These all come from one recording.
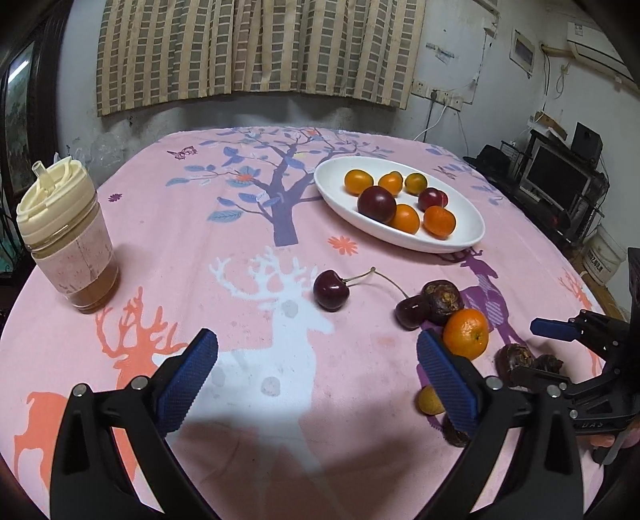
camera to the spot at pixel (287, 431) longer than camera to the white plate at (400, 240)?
No.
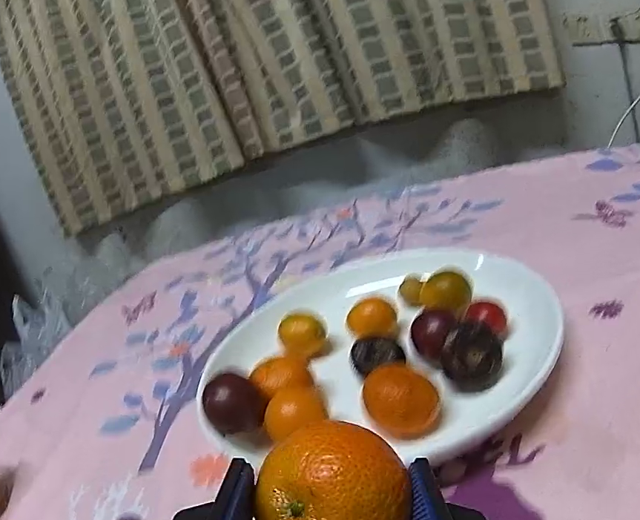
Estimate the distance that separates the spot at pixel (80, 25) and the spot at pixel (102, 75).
18.6 cm.
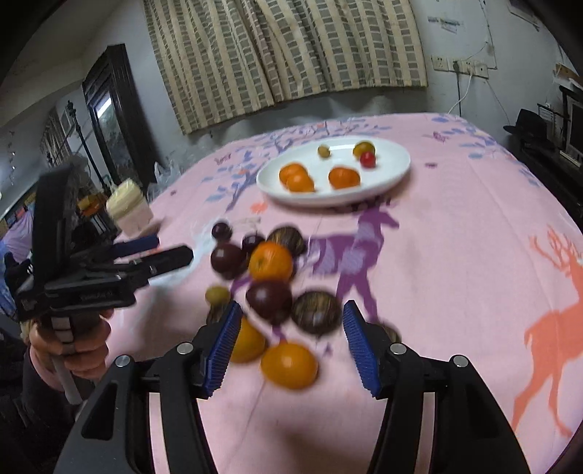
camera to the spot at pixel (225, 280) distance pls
24.0 cm.
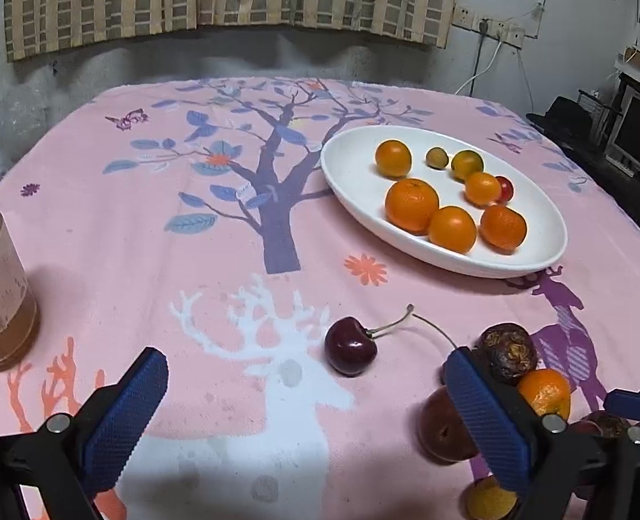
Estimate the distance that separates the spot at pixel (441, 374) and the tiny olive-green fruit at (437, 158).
26.2 cm.
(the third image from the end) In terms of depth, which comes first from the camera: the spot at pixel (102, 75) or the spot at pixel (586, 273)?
The spot at pixel (586, 273).
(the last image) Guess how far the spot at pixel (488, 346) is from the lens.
18.4 cm.
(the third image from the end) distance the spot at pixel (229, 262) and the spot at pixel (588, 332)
48.9 cm.
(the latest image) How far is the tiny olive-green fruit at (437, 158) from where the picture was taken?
36.4 cm.
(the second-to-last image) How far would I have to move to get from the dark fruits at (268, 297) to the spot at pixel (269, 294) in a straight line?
0.2 cm.
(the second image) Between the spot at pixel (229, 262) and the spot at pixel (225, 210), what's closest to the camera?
The spot at pixel (229, 262).
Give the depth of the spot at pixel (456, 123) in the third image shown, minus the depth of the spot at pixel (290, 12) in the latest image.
-32.9 cm.
